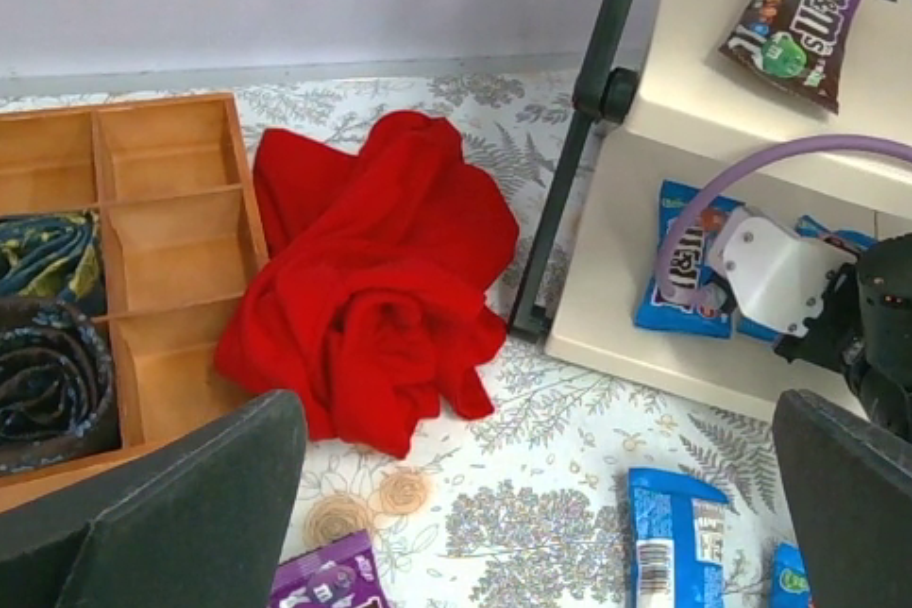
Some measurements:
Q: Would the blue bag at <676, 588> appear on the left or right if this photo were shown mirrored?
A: left
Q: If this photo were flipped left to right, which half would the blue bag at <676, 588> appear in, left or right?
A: left
